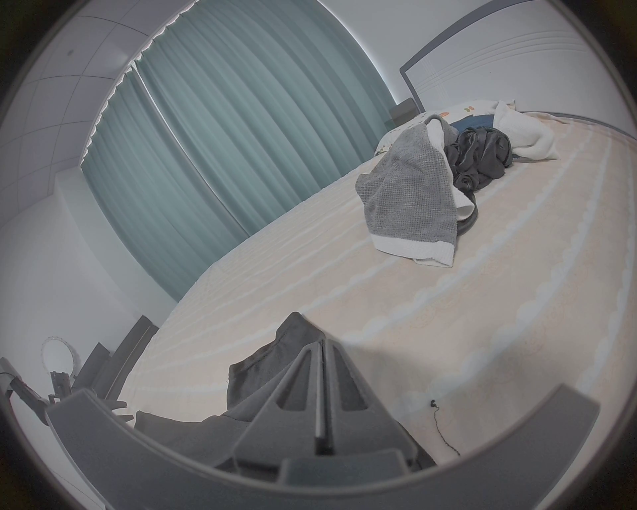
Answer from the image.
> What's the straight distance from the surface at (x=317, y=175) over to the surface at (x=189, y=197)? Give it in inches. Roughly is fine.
around 49 inches
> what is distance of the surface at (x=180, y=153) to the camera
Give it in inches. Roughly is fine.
around 46 inches
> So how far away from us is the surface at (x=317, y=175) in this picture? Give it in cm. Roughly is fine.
around 136 centimeters
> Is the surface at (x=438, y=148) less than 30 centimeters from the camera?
yep
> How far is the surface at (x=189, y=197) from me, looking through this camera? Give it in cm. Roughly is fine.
around 138 centimeters
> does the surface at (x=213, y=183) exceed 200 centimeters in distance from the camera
nope
